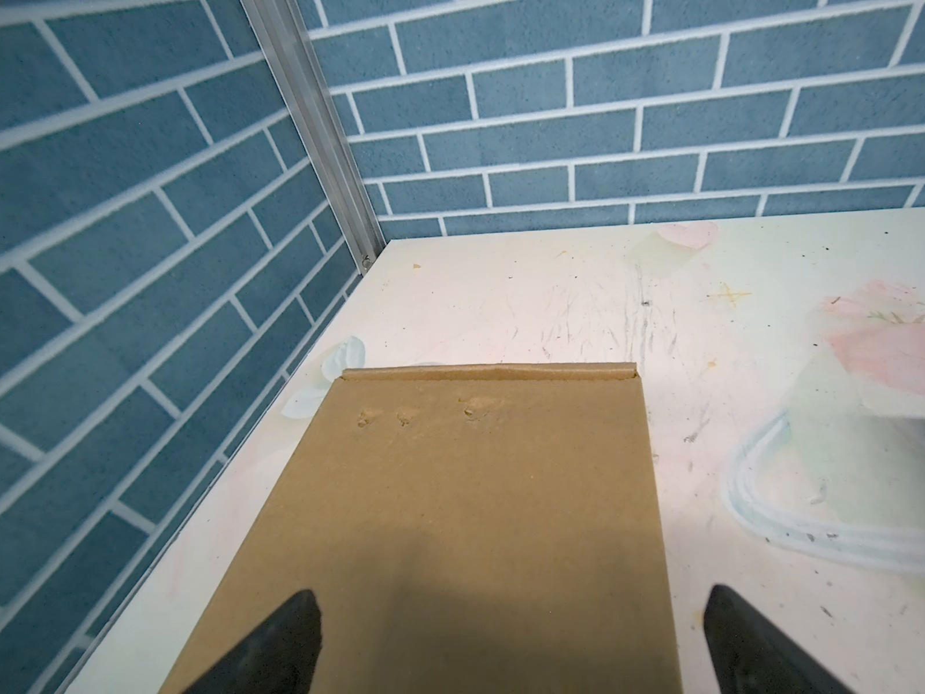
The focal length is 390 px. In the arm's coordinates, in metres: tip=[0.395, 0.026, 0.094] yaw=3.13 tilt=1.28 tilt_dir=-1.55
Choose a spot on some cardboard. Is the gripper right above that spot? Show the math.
Cardboard: at (459, 514)
Going straight down, the gripper lands at: (517, 648)
Offset right in the image ≈ -0.021 m
Offset up in the image ≈ 0.043 m
Image right, in the arm's axes = (cos(yaw), sin(yaw)) = (cos(3.13), sin(3.13)) = (-1.000, 0.012)
Image up, in the arm's axes = (-sin(yaw), cos(yaw)) = (-0.012, -1.000)
Move = offset right × image right + offset up × image up = -0.021 × (-1.000, 0.012) + 0.043 × (-0.012, -1.000) = (0.020, -0.043) m
Goal = tip + move = (0.395, 0.026) + (0.020, -0.043) = (0.415, -0.017) m
Distance to move = √(0.020² + (-0.043)²) = 0.047 m
Lined up (within 0.02 m)? 0.047 ≥ 0.02, so no
